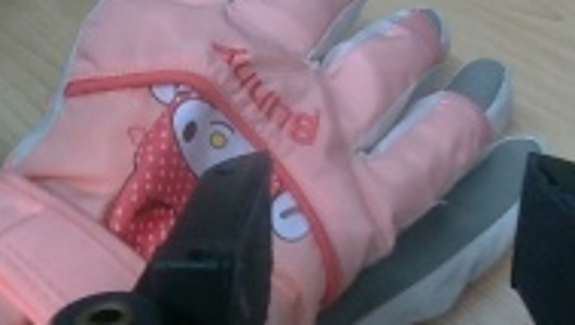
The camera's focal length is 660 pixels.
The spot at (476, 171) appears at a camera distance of 0.206 m.
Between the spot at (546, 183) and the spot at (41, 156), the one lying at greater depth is the spot at (41, 156).
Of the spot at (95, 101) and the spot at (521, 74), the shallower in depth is the spot at (95, 101).
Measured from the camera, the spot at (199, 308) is 0.074 m away.
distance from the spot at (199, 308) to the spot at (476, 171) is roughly 0.150 m
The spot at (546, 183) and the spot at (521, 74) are 0.183 m apart.
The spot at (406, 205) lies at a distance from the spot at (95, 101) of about 0.079 m.
